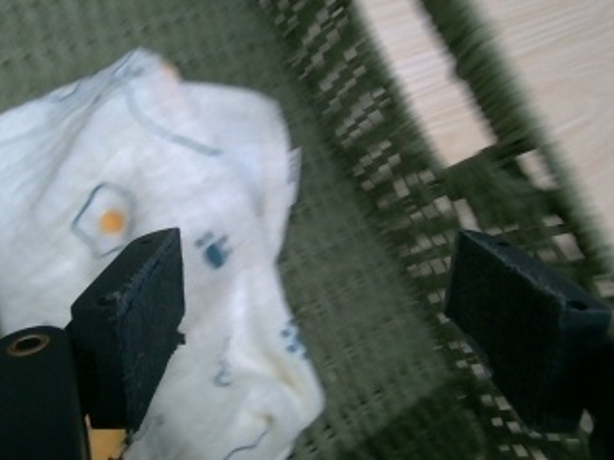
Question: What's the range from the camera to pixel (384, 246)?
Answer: Roughly 23.5 centimeters.

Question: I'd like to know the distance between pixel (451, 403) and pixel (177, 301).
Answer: It comes to 18.8 centimeters.

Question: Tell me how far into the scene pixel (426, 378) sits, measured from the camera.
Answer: Pixel (426, 378) sits about 22.7 centimeters away.

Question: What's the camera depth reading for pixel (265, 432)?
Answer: 15.5 centimeters or so.

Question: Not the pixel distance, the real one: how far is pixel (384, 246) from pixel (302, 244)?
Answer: approx 4.8 centimeters

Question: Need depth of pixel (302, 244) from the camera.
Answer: I'd say 21.9 centimeters.

